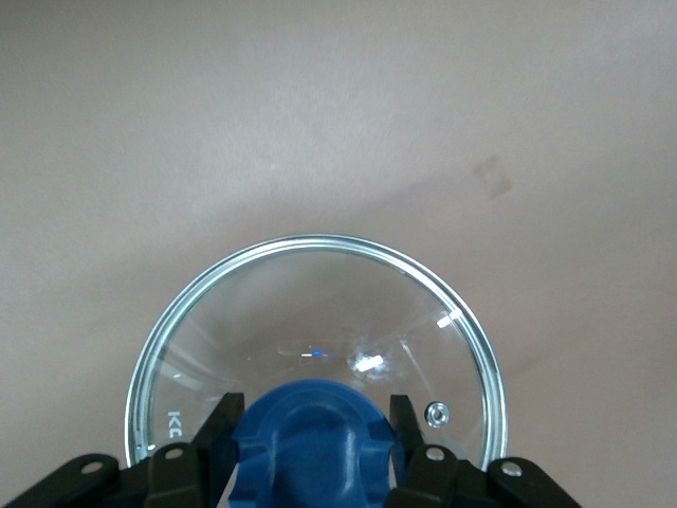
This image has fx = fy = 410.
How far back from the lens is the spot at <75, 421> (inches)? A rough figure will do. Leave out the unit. 11
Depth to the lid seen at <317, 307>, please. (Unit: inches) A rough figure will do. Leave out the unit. 10
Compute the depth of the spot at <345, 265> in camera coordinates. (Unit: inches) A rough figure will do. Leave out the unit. 10
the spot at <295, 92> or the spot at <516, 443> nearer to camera spot at <295, 92>
